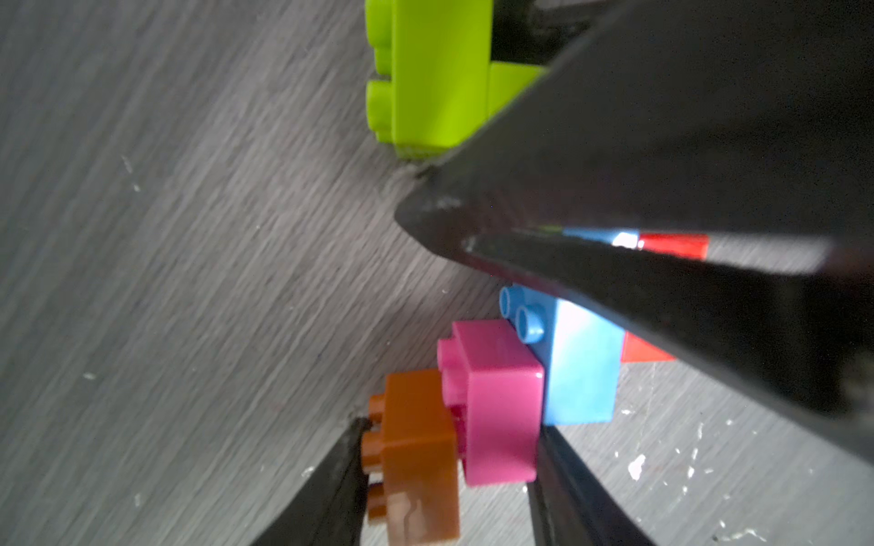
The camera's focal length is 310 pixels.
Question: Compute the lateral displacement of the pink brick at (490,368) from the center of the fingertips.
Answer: Right 0.012 metres

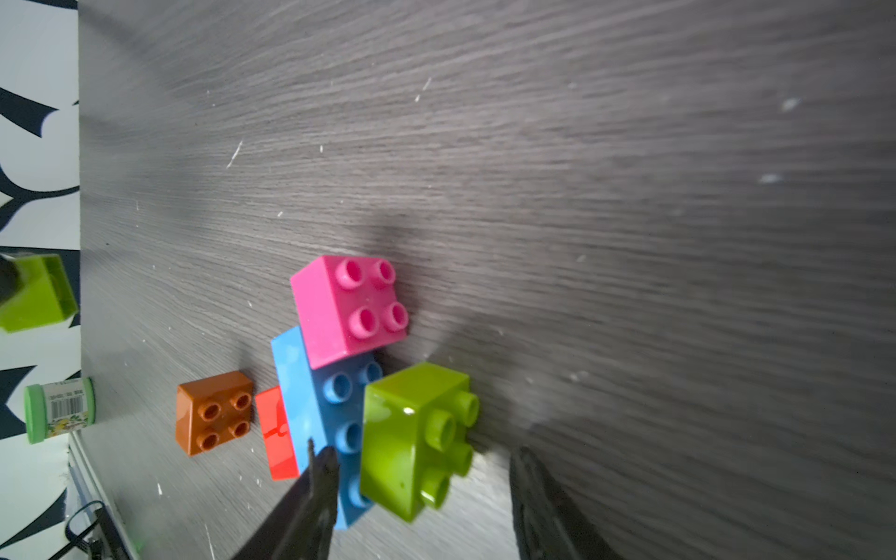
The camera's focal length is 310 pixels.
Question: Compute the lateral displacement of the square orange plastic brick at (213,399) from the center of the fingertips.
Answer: Left 0.127 metres

